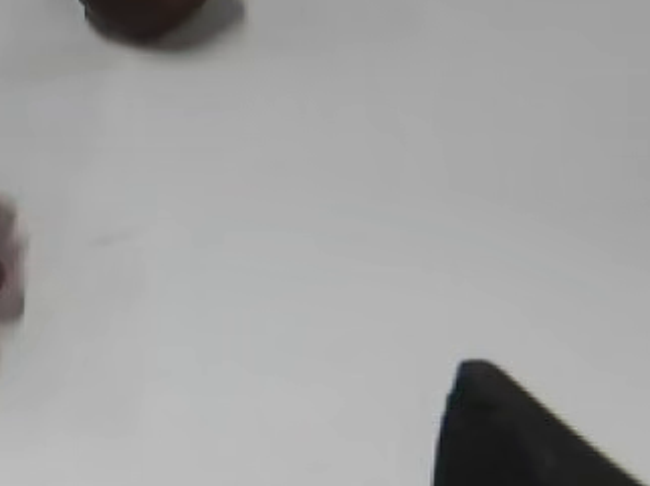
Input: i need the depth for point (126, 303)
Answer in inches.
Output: 14.5 inches
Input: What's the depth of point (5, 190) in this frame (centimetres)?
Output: 39.7 centimetres
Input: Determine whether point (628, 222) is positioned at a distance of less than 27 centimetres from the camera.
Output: No
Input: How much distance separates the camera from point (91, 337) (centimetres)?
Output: 35.9 centimetres
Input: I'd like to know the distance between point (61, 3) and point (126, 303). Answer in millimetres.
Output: 176 millimetres
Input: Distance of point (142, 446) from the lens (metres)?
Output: 0.336 metres
